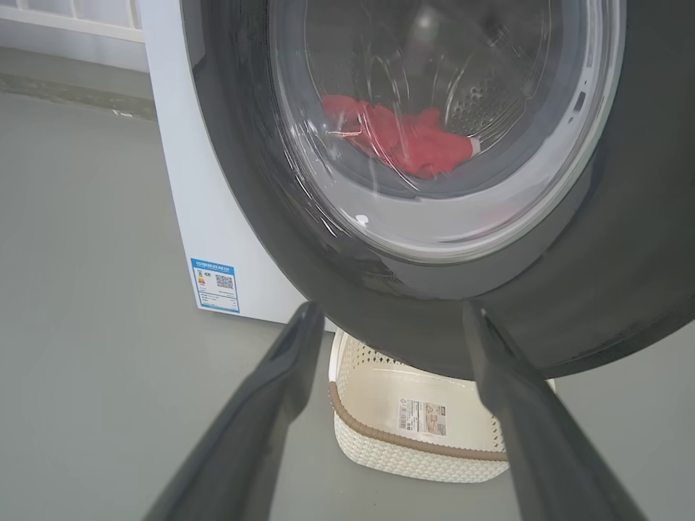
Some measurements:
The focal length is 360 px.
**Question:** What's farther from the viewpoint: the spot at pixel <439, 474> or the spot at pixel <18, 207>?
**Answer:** The spot at pixel <18, 207>

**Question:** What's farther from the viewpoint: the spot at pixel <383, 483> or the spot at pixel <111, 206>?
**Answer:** The spot at pixel <111, 206>

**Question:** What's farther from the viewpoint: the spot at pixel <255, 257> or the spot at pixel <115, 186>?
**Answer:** The spot at pixel <115, 186>

